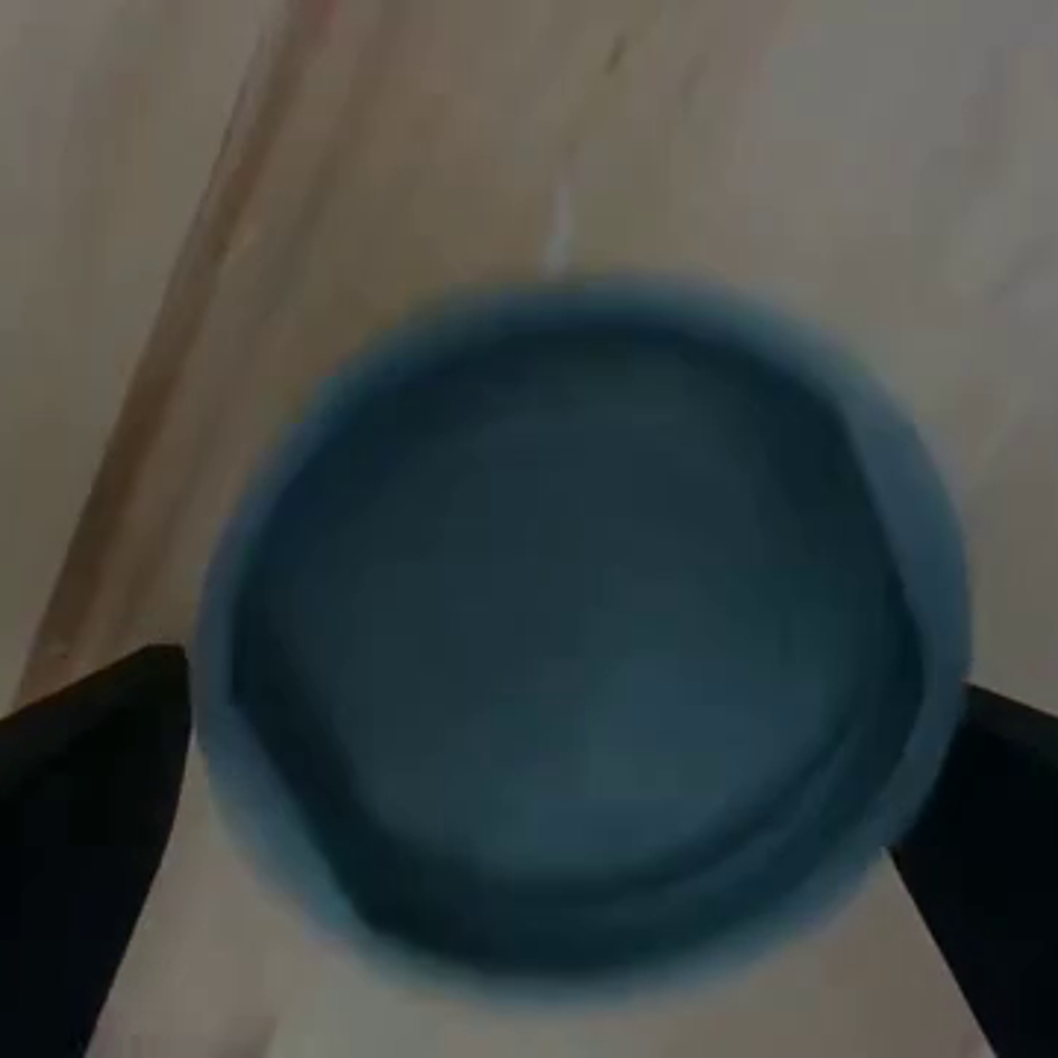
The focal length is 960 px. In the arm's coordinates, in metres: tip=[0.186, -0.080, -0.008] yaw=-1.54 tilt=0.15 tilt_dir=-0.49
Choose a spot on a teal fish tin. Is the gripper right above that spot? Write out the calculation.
Teal fish tin: pixel (586, 618)
Where the gripper would land: (538, 704)
Gap right in the picture ~ 0.001 m
Gap up in the picture ~ 0.015 m
Picture right, in the arm's axes = (cos(yaw), sin(yaw)) = (cos(-1.54), sin(-1.54)) = (0.031, -1.000)
Picture up, in the arm's axes = (-sin(yaw), cos(yaw)) = (1.000, 0.031)
Move = gap right * picture right + gap up * picture up = 0.001 * (0.031, -1.000) + 0.015 * (1.000, 0.031) = (0.015, -0.001) m
Goal = tip + move = (0.186, -0.080) + (0.015, -0.001) = (0.201, -0.081) m
Length of the move = sqrt(0.015**2 + (-0.001)**2) = 0.015 m
Lined up (within 0.02 m)? 0.015 < 0.02, so yes
